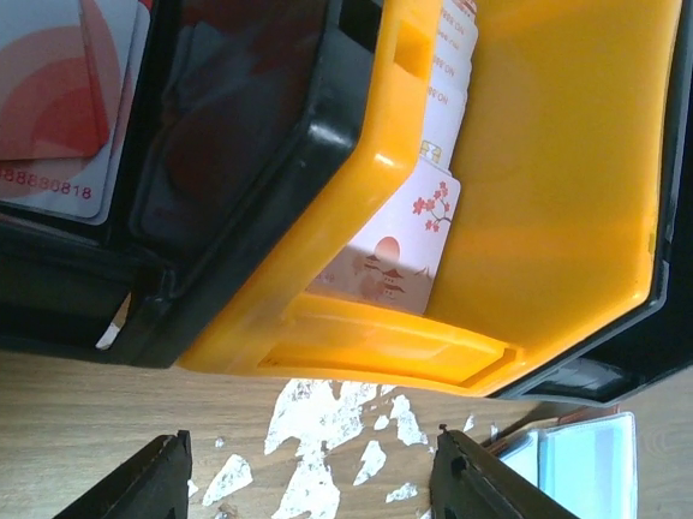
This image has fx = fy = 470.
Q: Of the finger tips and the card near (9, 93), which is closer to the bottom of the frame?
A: the finger tips
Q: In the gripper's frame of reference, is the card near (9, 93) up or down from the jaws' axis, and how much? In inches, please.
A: up: 2.7
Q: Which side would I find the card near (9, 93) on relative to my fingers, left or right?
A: left
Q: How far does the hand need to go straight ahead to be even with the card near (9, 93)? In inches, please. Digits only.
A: 1.5
